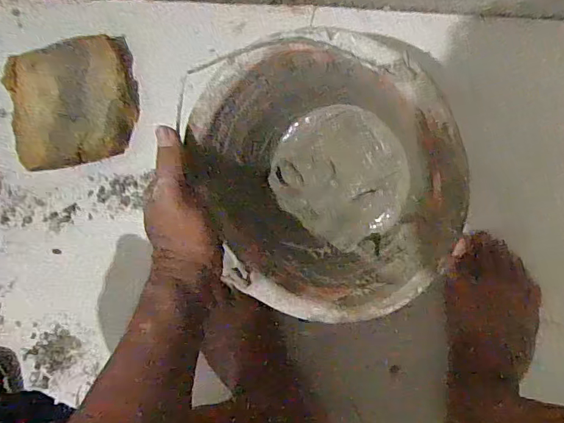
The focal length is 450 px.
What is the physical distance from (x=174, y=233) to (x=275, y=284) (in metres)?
0.11

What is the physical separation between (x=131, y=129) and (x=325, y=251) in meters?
0.30

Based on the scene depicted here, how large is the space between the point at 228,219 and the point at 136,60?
28.8 centimetres

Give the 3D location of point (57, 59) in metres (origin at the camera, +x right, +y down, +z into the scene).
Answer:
(-0.261, -0.178, 0.552)

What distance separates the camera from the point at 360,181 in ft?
1.69

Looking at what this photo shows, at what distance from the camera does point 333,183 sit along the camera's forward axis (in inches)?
20.80

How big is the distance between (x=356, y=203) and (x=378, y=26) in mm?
212

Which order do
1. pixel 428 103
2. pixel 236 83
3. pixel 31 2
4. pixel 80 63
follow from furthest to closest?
pixel 31 2 → pixel 80 63 → pixel 236 83 → pixel 428 103

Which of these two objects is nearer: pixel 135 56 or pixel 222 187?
pixel 222 187

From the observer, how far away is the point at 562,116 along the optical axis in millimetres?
506

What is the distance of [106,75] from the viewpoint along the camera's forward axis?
56.7cm

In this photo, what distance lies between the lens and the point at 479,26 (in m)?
0.50

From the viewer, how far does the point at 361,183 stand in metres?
0.52

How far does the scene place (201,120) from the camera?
422mm

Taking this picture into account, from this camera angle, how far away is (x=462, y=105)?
523mm

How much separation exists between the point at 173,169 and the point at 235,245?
0.09 meters

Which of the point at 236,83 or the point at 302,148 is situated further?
the point at 302,148

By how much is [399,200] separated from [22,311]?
56.1 cm

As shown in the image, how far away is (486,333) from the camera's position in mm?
492

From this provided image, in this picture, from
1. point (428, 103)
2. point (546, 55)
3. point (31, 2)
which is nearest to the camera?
point (428, 103)

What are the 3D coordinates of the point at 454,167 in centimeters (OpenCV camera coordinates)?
(14.5, -3.7, 37.2)

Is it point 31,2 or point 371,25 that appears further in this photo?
point 31,2

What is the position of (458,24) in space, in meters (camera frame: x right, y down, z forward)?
(0.202, -0.213, 0.503)
